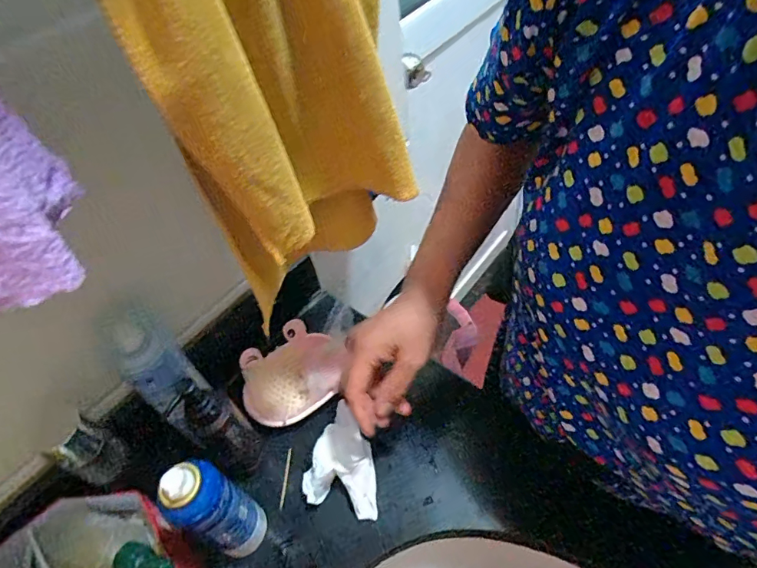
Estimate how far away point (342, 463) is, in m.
0.47
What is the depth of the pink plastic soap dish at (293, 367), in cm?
56.4
